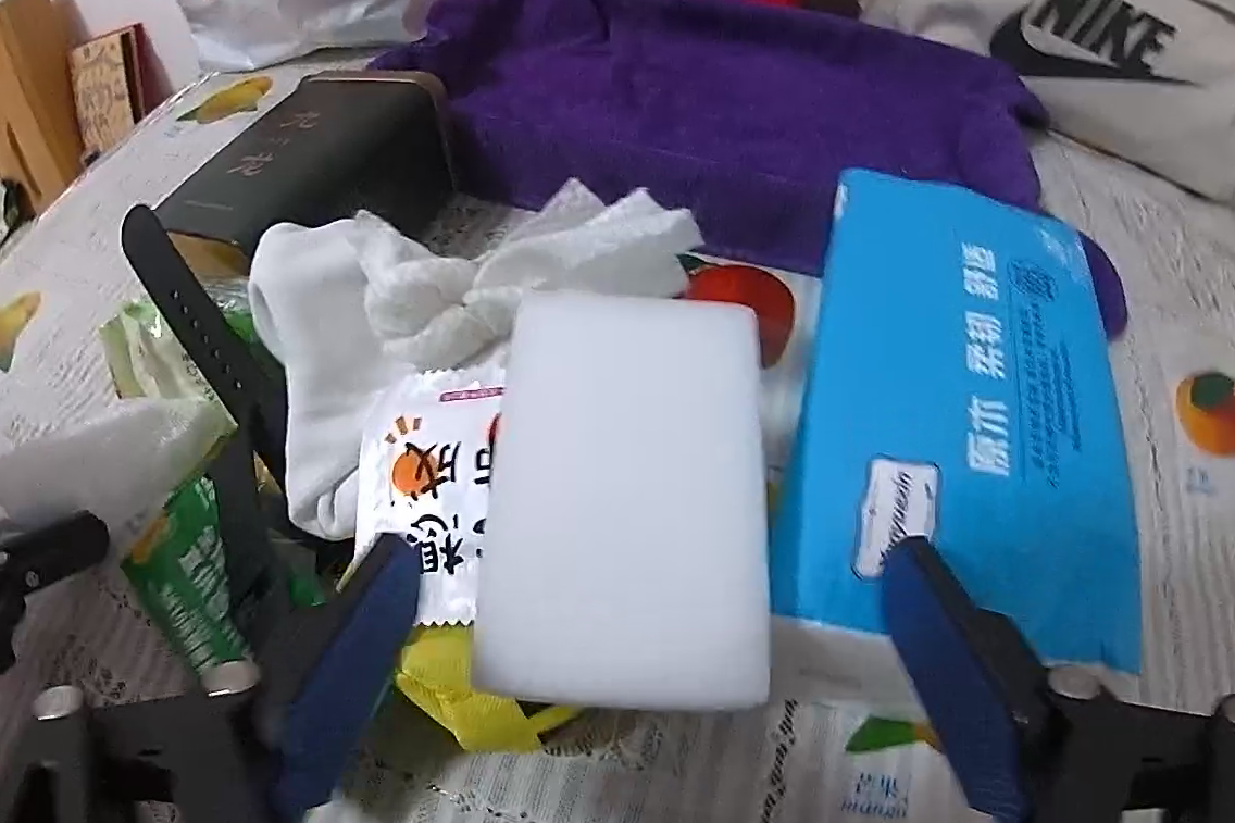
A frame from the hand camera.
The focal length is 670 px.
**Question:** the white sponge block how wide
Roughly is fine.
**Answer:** 5 cm

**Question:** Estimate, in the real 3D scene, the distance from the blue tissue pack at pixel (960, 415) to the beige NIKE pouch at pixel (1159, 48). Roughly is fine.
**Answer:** 34 cm

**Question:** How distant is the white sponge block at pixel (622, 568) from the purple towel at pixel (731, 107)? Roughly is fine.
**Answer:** 29 cm

